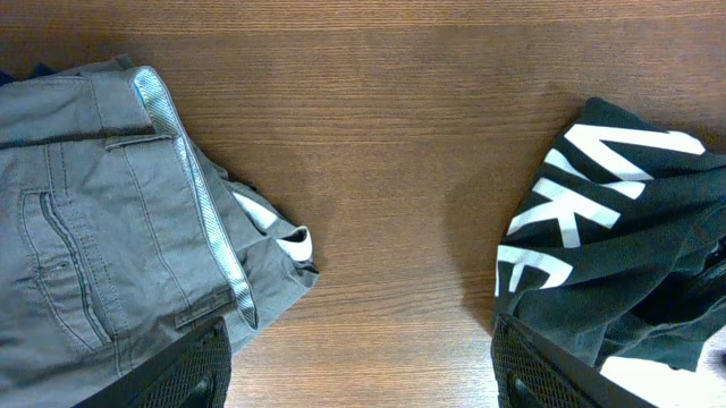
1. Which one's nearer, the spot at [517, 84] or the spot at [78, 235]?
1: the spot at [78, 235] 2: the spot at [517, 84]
1
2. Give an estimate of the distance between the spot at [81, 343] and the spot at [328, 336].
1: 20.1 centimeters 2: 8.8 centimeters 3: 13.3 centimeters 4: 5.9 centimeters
1
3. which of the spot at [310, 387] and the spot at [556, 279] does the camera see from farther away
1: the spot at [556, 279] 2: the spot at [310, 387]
2
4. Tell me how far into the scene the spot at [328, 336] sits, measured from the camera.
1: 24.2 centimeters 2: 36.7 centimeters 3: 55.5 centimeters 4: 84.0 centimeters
2
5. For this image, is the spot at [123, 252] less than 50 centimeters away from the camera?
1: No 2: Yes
2
